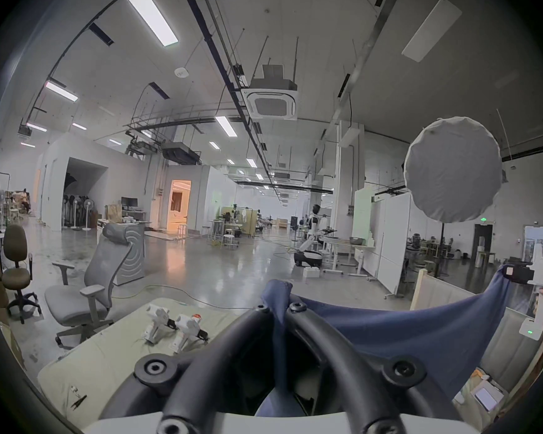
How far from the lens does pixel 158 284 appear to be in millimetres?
2202

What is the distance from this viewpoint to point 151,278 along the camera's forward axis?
2.29 metres

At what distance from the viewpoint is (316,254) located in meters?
4.15

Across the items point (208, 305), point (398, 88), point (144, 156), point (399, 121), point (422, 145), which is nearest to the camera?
point (422, 145)

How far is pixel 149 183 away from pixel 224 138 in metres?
3.75

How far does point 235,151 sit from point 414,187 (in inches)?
301.66

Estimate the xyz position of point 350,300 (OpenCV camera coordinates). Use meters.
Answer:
(1.210, 1.295, 2.356)

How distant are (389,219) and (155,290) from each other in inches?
163.40

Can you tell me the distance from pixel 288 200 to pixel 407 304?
631.5cm

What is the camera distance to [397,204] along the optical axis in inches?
104.06

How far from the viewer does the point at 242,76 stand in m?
4.04

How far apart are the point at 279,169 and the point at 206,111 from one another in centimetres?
423.1

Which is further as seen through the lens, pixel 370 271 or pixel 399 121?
pixel 399 121

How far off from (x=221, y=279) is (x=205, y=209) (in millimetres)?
4378

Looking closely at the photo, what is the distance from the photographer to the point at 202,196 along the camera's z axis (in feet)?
22.15

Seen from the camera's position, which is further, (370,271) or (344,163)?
(344,163)

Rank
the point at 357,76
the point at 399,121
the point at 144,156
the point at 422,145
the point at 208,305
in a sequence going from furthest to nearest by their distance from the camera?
the point at 144,156 > the point at 399,121 > the point at 357,76 > the point at 208,305 > the point at 422,145

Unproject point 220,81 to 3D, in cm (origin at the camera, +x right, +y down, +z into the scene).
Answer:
(-161.1, -416.1, 425.2)

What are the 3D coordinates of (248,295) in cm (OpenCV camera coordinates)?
(-35.4, 115.9, 242.9)

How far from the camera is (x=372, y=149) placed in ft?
19.86

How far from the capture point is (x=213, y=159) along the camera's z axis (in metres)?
7.32

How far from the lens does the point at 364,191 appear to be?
13.107 feet
